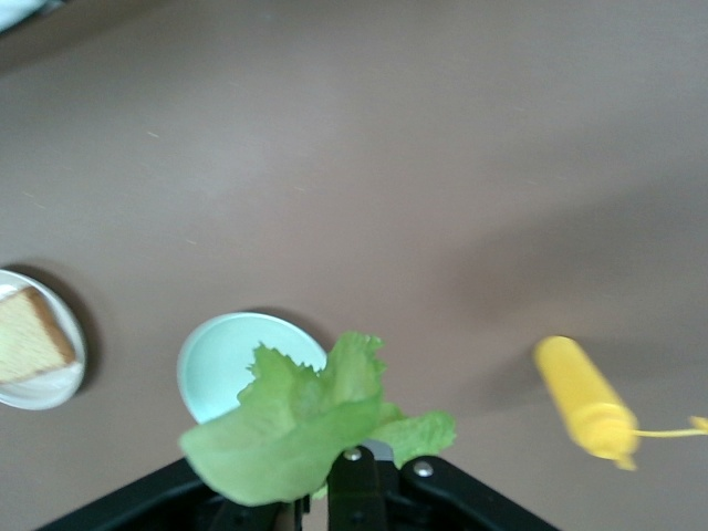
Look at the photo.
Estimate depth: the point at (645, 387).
Approximately 18.9 in.
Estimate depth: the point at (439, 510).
Approximately 3.9 in.
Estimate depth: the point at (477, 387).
Approximately 20.0 in.
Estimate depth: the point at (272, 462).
Approximately 4.5 in.
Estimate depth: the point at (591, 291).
Approximately 18.0 in.
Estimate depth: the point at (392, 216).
Approximately 18.2 in.
